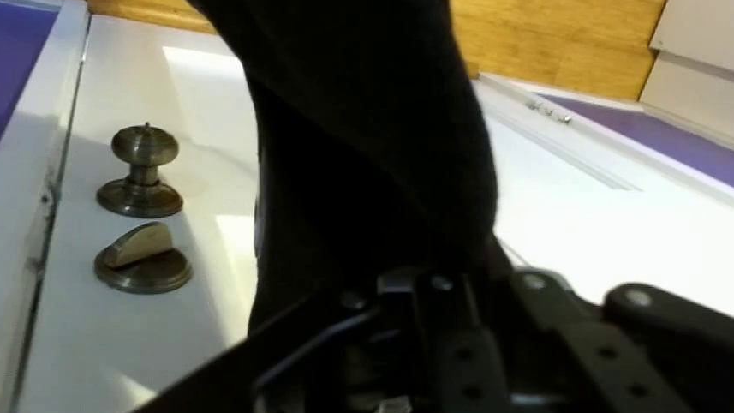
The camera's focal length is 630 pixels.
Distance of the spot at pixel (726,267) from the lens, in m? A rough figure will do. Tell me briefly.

The spot at pixel (726,267) is at a depth of 0.75 metres.

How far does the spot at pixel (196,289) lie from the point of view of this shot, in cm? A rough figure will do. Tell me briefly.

The distance from the camera to the spot at pixel (196,289) is 43 centimetres.

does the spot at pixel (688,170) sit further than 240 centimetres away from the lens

No.

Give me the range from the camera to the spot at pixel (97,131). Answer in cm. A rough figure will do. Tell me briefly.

Seen from the camera, the spot at pixel (97,131) lies at a depth of 64 centimetres.

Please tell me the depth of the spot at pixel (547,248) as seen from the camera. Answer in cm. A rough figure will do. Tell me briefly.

The depth of the spot at pixel (547,248) is 66 centimetres.

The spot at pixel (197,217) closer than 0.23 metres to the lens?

No.

